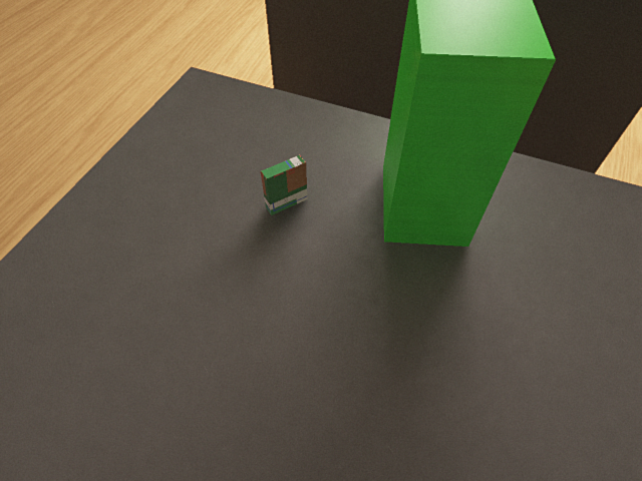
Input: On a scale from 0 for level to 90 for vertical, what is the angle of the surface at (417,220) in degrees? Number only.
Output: 90
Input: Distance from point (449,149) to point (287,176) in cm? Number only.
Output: 20
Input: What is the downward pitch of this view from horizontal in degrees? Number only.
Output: 55
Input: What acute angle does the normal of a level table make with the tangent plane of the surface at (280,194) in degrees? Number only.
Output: 0
